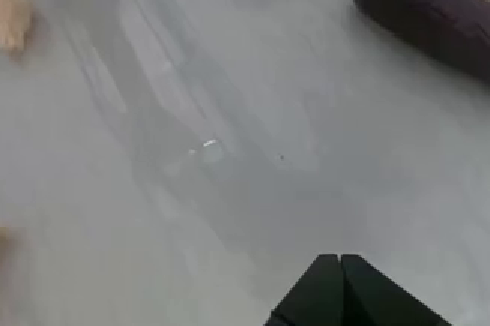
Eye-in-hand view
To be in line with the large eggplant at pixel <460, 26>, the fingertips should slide 7.6 centimetres right.
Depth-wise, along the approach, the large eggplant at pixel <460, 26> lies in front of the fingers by 17.3 centimetres.
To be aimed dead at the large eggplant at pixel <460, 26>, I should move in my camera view up.
